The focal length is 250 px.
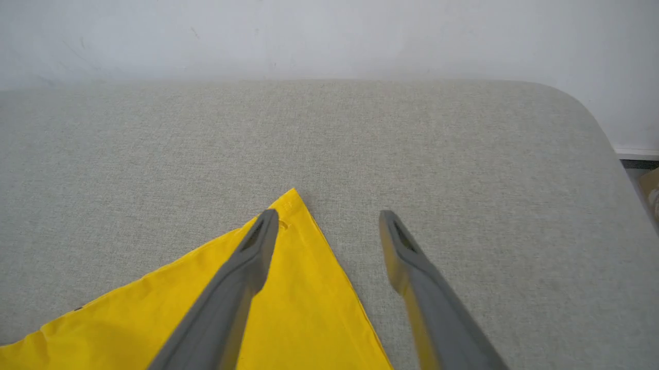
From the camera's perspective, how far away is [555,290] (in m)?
0.196

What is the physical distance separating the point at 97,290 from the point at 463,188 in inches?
13.35

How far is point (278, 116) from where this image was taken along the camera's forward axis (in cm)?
30.1

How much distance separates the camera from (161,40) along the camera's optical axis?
1.406 feet

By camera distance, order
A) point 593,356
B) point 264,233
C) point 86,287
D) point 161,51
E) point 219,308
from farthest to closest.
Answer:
point 161,51 → point 86,287 → point 593,356 → point 264,233 → point 219,308

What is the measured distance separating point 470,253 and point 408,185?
78 mm

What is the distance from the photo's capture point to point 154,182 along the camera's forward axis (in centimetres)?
26.1

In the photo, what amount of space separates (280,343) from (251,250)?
0.139 m

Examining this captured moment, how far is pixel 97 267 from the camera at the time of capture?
218 mm

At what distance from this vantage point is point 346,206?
23.5 cm

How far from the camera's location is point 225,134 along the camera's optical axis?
0.953ft

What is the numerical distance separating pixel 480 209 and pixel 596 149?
0.577 ft

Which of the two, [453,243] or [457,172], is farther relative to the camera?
[457,172]

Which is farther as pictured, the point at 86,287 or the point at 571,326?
the point at 86,287

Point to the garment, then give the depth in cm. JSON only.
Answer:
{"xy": [288, 318], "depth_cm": 19.0}

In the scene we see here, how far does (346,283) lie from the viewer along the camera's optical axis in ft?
0.654

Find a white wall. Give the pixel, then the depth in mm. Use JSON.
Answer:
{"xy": [329, 35], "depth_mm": 399}

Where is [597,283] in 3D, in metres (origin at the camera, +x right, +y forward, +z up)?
(0.225, 0.199, -0.084)

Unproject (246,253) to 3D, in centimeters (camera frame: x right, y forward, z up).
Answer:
(-2.6, 8.0, -2.2)
